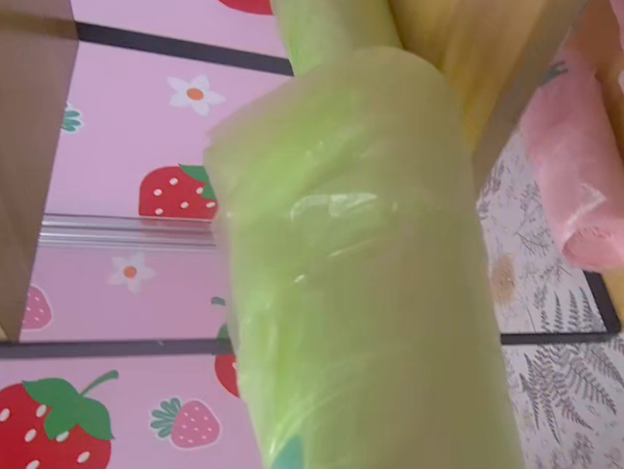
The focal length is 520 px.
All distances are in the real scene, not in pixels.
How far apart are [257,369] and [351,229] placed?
0.102 ft

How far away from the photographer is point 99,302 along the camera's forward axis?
84.8cm

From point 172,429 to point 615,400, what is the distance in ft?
2.076

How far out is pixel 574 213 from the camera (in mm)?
275

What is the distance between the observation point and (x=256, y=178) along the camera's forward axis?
116 mm

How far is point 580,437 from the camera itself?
0.348 meters

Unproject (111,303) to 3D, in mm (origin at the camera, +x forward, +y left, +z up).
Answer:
(850, 290, -103)

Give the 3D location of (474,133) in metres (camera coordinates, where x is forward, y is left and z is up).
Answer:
(0.178, -0.057, 0.033)

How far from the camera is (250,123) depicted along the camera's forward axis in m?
0.124

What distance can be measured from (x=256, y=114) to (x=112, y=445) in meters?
0.745

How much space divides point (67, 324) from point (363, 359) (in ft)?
2.705

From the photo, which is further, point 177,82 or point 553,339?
point 177,82

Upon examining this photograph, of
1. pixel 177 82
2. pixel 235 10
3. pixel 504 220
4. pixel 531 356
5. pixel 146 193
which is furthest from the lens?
pixel 146 193

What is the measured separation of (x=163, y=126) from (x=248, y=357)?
0.652 m

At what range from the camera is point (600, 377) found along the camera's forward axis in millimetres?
332

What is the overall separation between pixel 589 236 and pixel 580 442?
16.4cm

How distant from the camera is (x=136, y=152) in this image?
0.763 m

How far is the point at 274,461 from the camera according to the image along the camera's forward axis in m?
0.094

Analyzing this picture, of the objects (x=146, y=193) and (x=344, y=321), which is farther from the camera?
(x=146, y=193)

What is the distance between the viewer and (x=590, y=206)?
26.9 cm

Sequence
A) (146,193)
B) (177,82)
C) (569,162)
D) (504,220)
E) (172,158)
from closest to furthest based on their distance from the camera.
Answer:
1. (569,162)
2. (504,220)
3. (177,82)
4. (172,158)
5. (146,193)

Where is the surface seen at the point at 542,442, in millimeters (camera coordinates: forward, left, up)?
(393, -192, -162)
